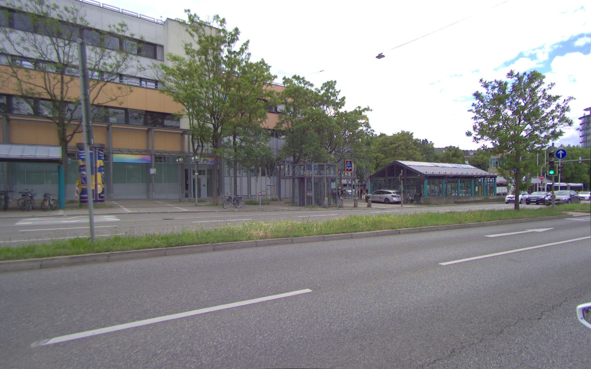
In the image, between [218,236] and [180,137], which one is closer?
[218,236]

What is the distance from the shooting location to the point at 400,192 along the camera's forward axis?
28.6 metres

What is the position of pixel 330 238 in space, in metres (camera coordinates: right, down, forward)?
(0.89, 1.34, 8.18)

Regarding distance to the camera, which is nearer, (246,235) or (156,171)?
(246,235)

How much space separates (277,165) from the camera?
1353 inches

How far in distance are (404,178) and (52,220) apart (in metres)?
29.5

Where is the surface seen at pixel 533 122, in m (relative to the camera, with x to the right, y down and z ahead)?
(11.52, -3.03, 14.83)

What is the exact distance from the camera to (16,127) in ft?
80.4

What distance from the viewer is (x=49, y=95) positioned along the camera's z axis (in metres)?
21.6

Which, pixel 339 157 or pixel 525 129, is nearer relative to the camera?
pixel 525 129

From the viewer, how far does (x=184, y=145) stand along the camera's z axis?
33133mm

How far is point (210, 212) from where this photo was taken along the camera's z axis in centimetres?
1888

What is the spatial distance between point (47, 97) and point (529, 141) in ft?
118

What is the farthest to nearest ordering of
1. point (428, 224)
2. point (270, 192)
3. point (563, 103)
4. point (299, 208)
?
point (270, 192), point (299, 208), point (563, 103), point (428, 224)

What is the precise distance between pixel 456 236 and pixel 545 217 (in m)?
9.40

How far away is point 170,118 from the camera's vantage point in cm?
3195

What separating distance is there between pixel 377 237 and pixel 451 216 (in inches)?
197

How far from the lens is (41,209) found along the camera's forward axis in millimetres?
17430

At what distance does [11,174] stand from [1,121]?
450 centimetres

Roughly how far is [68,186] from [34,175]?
2.41 m

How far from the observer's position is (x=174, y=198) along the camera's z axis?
29.5m

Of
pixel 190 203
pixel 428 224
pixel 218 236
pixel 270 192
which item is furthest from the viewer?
pixel 270 192

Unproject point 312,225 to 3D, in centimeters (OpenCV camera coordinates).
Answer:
(42, 108, 880)
